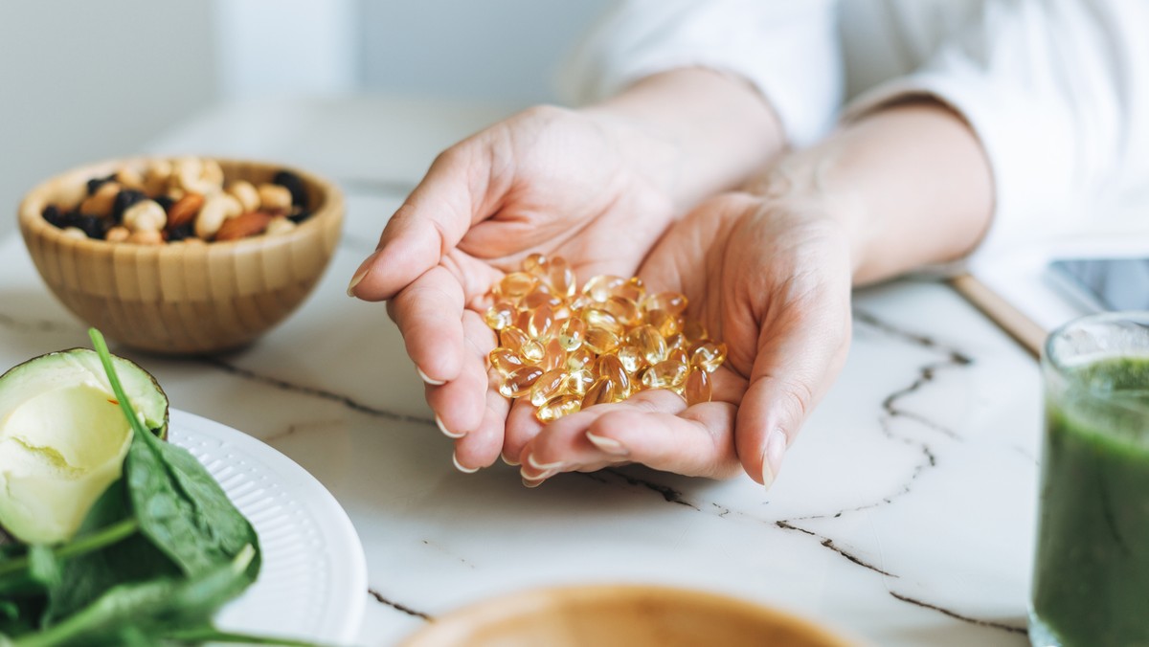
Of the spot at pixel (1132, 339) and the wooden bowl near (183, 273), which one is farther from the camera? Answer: wooden bowl near (183, 273)
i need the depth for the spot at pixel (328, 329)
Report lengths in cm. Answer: 72.5
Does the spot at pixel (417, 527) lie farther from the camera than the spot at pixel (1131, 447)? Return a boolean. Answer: True
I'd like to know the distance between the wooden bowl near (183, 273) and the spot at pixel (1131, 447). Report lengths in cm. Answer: 36.2
